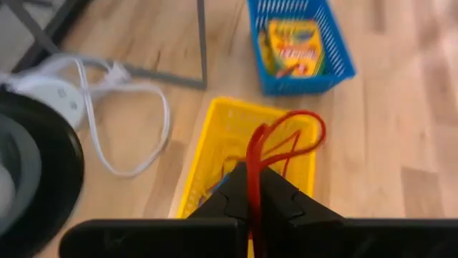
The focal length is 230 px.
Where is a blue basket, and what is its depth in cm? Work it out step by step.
Pixel: (336, 63)
Edge pixels: (254, 49), (342, 39)
Span in pixels = sqrt((342 - 254)**2 + (49 - 39)**2) = 89 px
Actual span ~ 11.5 cm
Distance from the camera = focal length * actual span / span in pixels = 230 * 11.5 / 89 = 29.7 cm
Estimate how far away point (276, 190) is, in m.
0.075
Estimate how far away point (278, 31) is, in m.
0.321
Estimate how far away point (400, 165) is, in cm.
28.8
